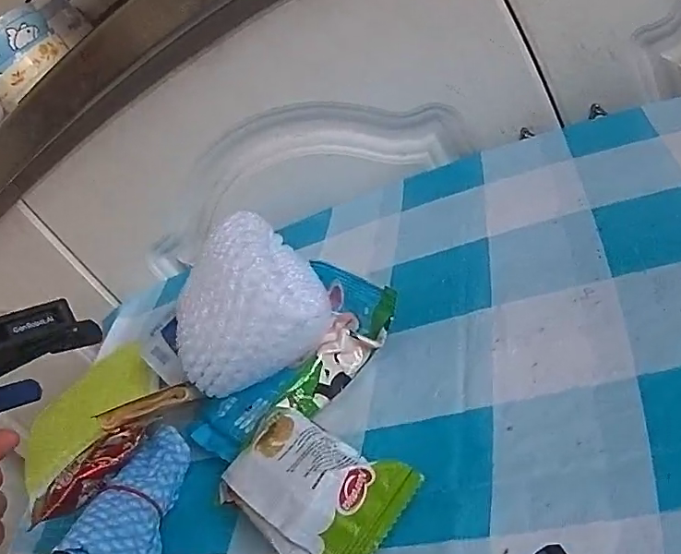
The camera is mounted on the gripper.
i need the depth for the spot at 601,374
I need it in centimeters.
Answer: Depth: 19.5 centimeters.
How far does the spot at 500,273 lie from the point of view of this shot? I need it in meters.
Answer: I'd say 0.269 meters.
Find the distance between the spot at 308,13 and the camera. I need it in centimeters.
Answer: That's 34.0 centimeters.
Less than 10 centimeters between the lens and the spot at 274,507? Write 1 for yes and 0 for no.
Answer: 0
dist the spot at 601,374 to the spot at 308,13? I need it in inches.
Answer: It comes to 10.9 inches.
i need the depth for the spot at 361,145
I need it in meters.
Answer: 0.396 meters or so.
